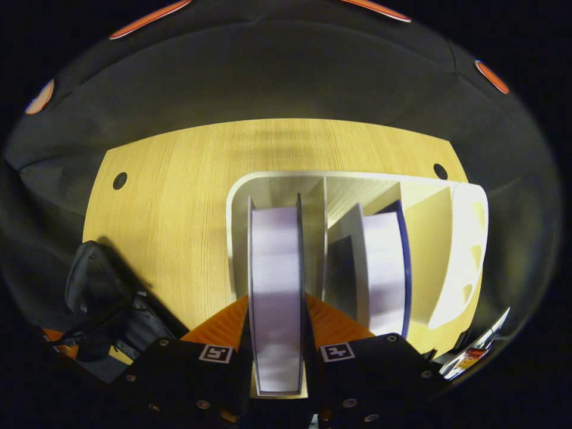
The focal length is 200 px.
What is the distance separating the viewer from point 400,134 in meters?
0.411

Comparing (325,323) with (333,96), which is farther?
(333,96)

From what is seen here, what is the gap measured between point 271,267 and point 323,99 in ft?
1.147

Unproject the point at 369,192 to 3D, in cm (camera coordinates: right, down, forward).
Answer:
(9.2, -2.8, 19.5)

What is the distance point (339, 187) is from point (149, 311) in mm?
391

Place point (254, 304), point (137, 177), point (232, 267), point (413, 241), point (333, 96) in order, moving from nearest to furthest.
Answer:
1. point (254, 304)
2. point (232, 267)
3. point (413, 241)
4. point (333, 96)
5. point (137, 177)

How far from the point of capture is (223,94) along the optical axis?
27.5 centimetres

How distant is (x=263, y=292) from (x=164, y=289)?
298 mm

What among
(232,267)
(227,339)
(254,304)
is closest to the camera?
(227,339)

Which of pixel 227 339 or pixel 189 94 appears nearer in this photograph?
pixel 227 339

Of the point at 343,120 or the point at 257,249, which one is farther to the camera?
the point at 343,120

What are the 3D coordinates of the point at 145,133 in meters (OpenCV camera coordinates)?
(-0.365, -0.251, 0.361)

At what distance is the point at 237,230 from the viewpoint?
0.179 metres

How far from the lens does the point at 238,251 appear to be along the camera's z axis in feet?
0.593

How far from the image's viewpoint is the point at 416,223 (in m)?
0.239

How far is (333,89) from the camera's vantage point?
0.266 meters

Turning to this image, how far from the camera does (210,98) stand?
28.1 cm

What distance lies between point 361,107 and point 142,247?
565 millimetres

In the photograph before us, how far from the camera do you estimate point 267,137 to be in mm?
391

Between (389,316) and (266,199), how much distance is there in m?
0.178

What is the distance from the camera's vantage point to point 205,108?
31.4cm

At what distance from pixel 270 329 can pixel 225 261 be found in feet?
0.741

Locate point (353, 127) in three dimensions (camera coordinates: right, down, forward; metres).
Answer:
(0.169, -0.241, 0.406)
